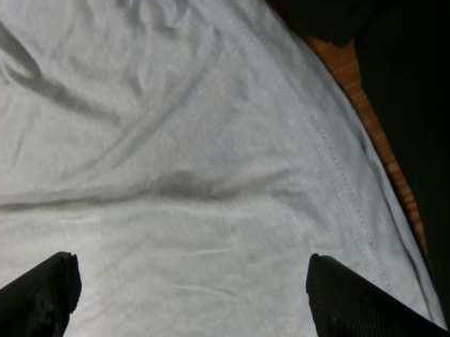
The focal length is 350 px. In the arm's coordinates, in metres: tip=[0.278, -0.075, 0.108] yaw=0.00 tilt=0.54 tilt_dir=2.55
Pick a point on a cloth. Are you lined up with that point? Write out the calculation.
Cloth: pixel (104, 118)
Spot straight below the gripper: (285, 178)
Offset right in the picture ~ -0.134 m
Offset up in the picture ~ 0.029 m
Picture right, in the arm's axes = (cos(yaw), sin(yaw)) = (cos(0.00), sin(0.00)) = (1.000, 0.000)
Picture up, in the arm's axes = (-sin(yaw), cos(yaw)) = (0.000, 1.000)
Move = offset right * picture right + offset up * picture up = -0.134 * (1.000, 0.000) + 0.029 * (0.000, 1.000) = (-0.134, 0.029) m
Goal = tip + move = (0.278, -0.075) + (-0.134, 0.029) = (0.144, -0.046) m
Distance to move = sqrt((-0.134)**2 + 0.029**2) = 0.137 m
Lined up (within 0.02 m)? 0.137 >= 0.02, so no
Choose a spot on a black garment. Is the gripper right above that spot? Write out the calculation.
Black garment: pixel (434, 10)
Spot straight below the gripper: (285, 178)
Offset right in the picture ~ 0.061 m
Offset up in the picture ~ 0.082 m
Picture right, in the arm's axes = (cos(yaw), sin(yaw)) = (cos(0.00), sin(0.00)) = (1.000, 0.000)
Picture up, in the arm's axes = (-sin(yaw), cos(yaw)) = (0.000, 1.000)
Move = offset right * picture right + offset up * picture up = 0.061 * (1.000, 0.000) + 0.082 * (0.000, 1.000) = (0.061, 0.082) m
Goal = tip + move = (0.278, -0.075) + (0.061, 0.082) = (0.339, 0.007) m
Distance to move = sqrt(0.061**2 + 0.082**2) = 0.102 m
Lined up (within 0.02 m)? 0.102 >= 0.02, so no
